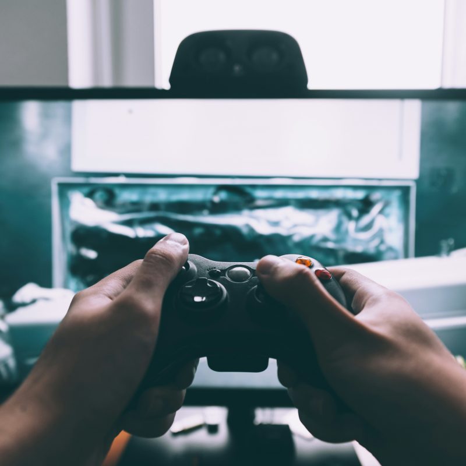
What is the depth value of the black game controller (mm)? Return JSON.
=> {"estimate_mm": 377}
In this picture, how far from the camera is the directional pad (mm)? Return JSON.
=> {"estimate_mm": 382}
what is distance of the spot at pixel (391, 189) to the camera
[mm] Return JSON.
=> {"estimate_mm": 511}
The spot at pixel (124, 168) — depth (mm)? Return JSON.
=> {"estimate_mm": 523}
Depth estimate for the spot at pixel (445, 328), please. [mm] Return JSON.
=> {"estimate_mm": 513}
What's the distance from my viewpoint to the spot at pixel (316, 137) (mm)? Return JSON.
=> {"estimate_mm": 513}
